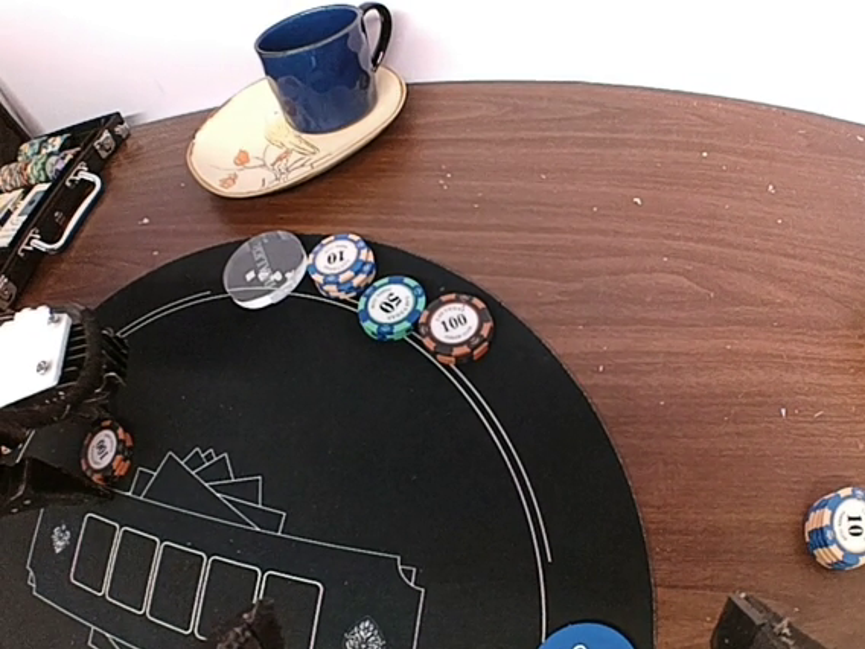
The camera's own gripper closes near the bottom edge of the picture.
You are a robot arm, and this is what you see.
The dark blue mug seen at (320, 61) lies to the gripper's left.
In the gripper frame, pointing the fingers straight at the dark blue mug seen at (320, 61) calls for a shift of 131 mm left and 160 mm up.
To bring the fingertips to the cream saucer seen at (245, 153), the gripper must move 220 mm left, 97 mm up and 367 mm forward.
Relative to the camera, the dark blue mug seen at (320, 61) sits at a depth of 322 mm.
